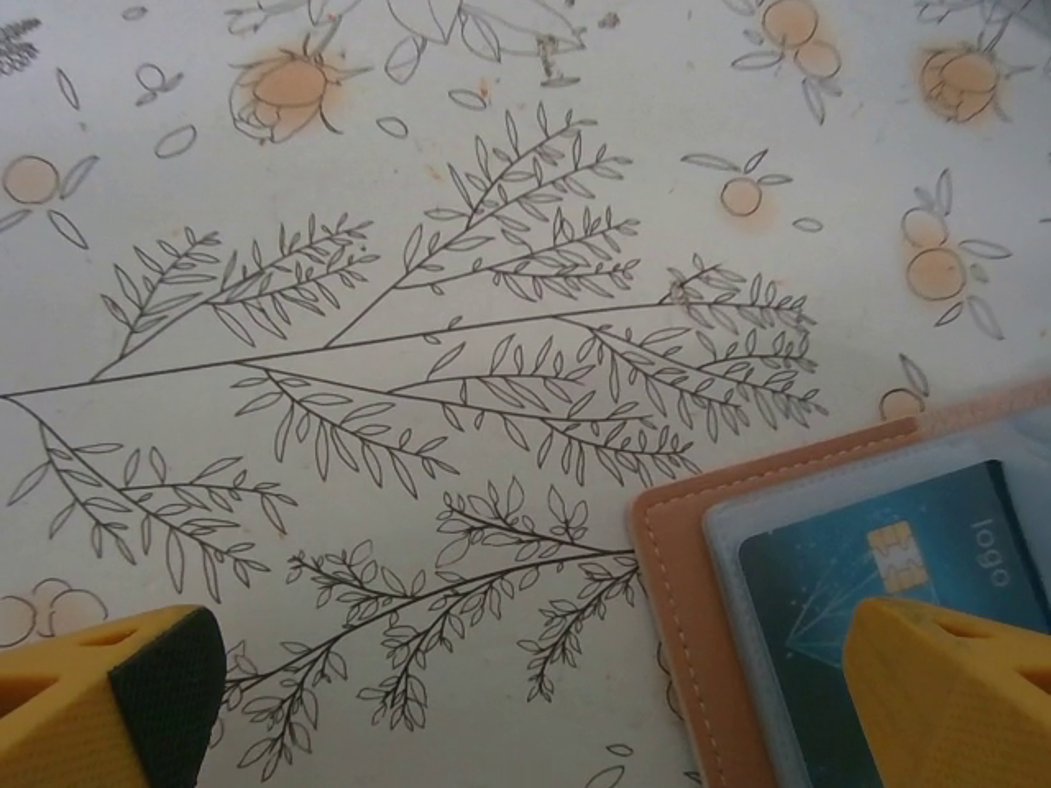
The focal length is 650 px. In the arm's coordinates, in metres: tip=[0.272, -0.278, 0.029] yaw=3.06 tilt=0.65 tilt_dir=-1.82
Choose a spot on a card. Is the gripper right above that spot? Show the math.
Card: pixel (940, 540)
Where the gripper would land: (517, 616)
Offset right in the image ≈ 0.075 m
Offset up in the image ≈ 0.012 m
Image right, in the arm's axes = (cos(yaw), sin(yaw)) = (cos(3.06), sin(3.06)) = (-0.997, 0.082)
Image up, in the arm's axes = (-sin(yaw), cos(yaw)) = (-0.082, -0.997)
Move = offset right × image right + offset up × image up = 0.075 × (-0.997, 0.082) + 0.012 × (-0.082, -0.997) = (-0.076, -0.006) m
Target = tip + move = (0.272, -0.278) + (-0.076, -0.006) = (0.196, -0.284) m
Length of the move = √((-0.076)² + (-0.006)²) = 0.076 m
Lined up (within 0.02 m)? 0.076 ≥ 0.02, so no
